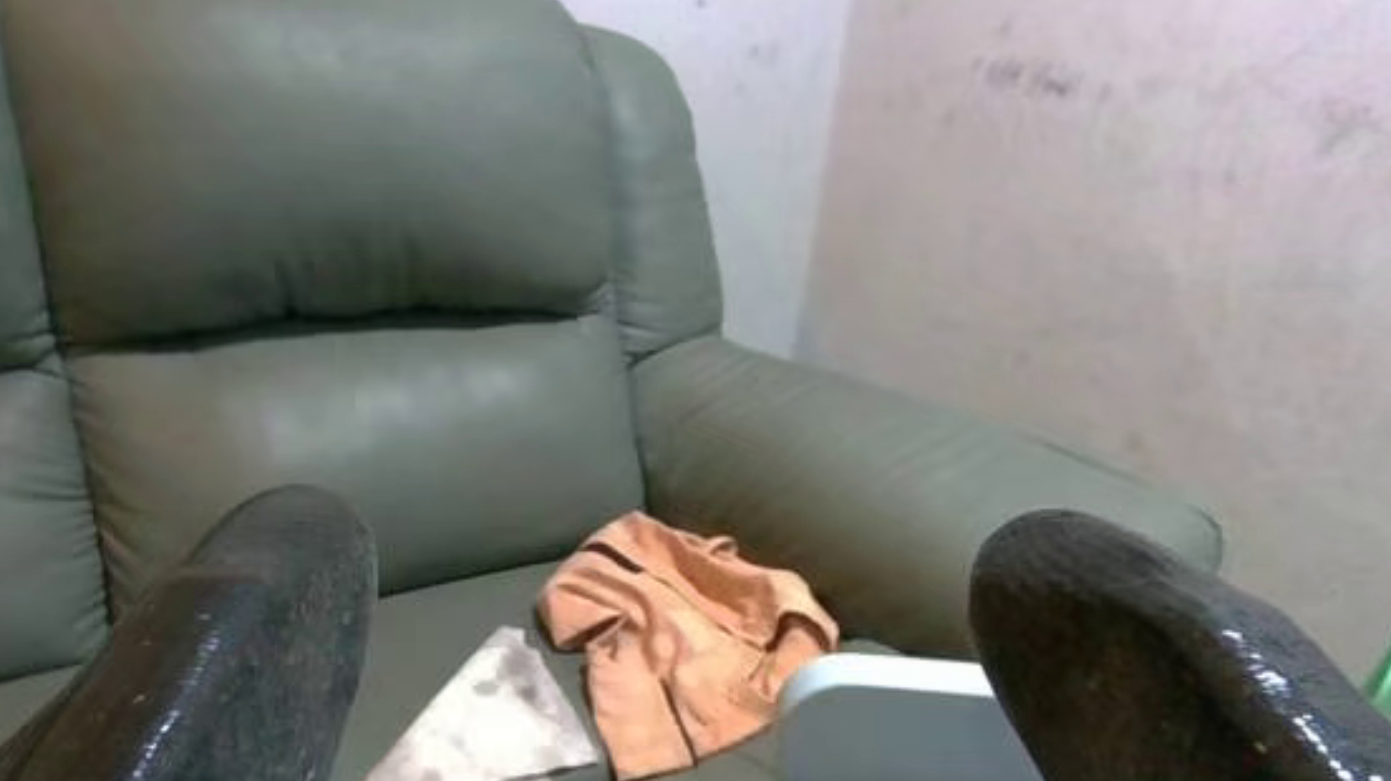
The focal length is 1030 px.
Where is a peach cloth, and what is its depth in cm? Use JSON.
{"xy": [694, 633], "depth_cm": 85.2}
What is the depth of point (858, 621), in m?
0.882
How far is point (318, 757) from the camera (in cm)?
8.6
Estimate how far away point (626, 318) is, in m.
1.119
